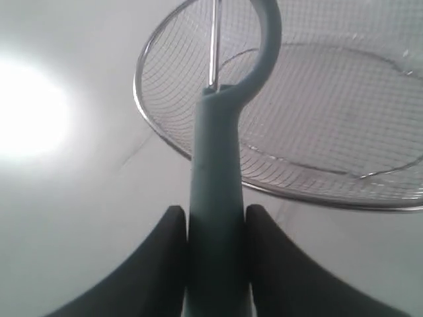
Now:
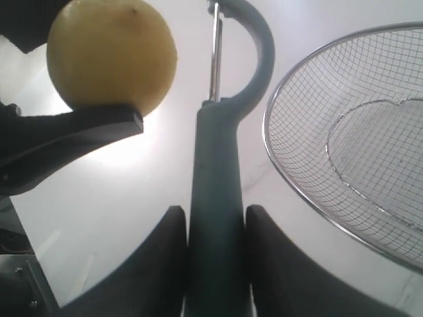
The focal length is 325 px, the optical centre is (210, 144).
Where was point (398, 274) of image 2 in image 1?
[271, 207]
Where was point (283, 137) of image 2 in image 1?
[161, 92]
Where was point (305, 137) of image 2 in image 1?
[186, 90]
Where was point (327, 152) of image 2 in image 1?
hidden
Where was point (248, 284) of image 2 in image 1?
on the gripper
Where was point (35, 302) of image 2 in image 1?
out of view
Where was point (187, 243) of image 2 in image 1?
on the gripper
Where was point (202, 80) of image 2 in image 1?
[87, 47]
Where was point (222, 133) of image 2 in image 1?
moved
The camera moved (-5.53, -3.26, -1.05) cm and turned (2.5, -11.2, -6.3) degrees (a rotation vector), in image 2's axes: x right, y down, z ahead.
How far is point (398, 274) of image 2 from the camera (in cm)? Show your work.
Match in image 1: (271, 207)
Lens distortion: small
Corrected for the turn = (271, 207) rotated by (-2.5, 11.2, 6.3) degrees = (332, 236)
Disparity in x = 332 − 398 = -66 px
Pixels from centre = 332 − 210 = 122 px
Depth = (focal length × move right − pixels from centre × move ahead) ÷ disparity = (325 × (-5.53) − 122 × (-1.05)) ÷ (-66) = (-1797.25 − (-128.1)) ÷ (-66) = -1669.15 ÷ (-66) = 25.3 cm
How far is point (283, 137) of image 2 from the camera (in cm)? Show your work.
Match in image 1: (161, 92)
Lens distortion: small
Corrected for the turn = (161, 92) rotated by (-2.5, 11.2, 6.3) degrees = (230, 105)
Disparity in x = 230 − 283 = -53 px
Pixels from centre = 230 − 210 = 20 px
Depth = (focal length × move right − pixels from centre × move ahead) ÷ disparity = (325 × (-5.53) − 20 × (-1.05)) ÷ (-53) = (-1797.25 − (-21)) ÷ (-53) = -1776.25 ÷ (-53) = 33.5 cm
